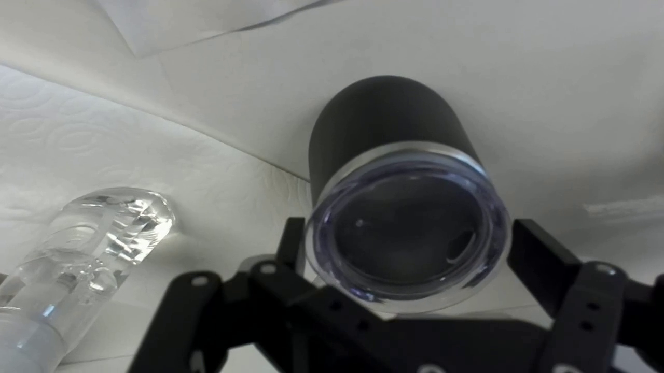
Query: Let me know the depth of the lid at x=410, y=235.
Result: 16.6 centimetres
Query: What's the depth to the point at x=88, y=205?
Result: 26.7 centimetres
Query: Say which is nearer to the lens: the point at x=567, y=240 or the point at x=338, y=297.
Result: the point at x=338, y=297
Query: Tell me which of the point at x=149, y=138 and the point at x=419, y=288 sits nearer to the lens.
Result: the point at x=419, y=288
Query: What's the camera depth reading for the point at x=329, y=109?
Result: 23.8 centimetres
Query: Is the point at x=130, y=44 less than 30 centimetres out from the lens? Yes or no?
Result: yes
Query: Measure the lid at x=410, y=235 to the point at x=130, y=44, straight line.
Result: 19.7 centimetres
